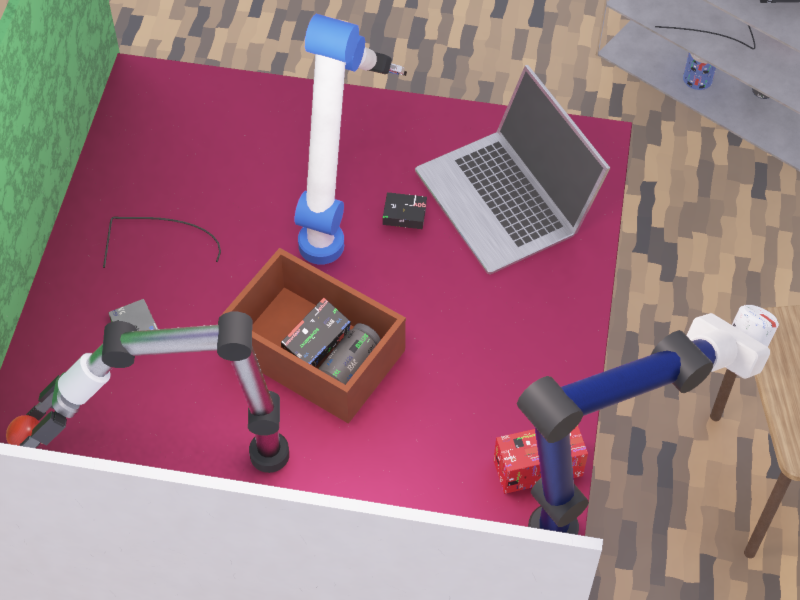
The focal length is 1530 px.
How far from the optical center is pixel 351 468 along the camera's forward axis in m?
2.90

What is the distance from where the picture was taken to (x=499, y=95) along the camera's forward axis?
14.775ft

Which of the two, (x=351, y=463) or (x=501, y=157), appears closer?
(x=351, y=463)

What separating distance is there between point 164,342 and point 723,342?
37.24 inches

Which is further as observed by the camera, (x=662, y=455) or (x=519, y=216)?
(x=662, y=455)

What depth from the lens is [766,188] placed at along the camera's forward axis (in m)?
4.32

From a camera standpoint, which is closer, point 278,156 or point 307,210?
point 307,210

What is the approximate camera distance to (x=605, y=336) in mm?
3066

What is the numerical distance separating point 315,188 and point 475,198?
15.76 inches

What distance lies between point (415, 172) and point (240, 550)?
981mm

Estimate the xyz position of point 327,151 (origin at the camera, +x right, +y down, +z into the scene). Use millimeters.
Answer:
(-140, -287, 2946)

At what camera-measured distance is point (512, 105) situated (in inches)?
128.92

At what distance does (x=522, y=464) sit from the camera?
2802 millimetres

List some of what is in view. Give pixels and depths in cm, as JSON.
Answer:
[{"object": "jar", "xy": [350, 353], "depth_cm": 295.7}, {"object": "box", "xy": [317, 333], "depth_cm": 291.9}]

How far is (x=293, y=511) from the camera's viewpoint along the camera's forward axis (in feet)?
8.31

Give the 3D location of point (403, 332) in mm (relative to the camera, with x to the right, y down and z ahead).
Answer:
(7, 63, 2977)

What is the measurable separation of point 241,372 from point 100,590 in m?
0.66

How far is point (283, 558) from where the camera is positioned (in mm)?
2700
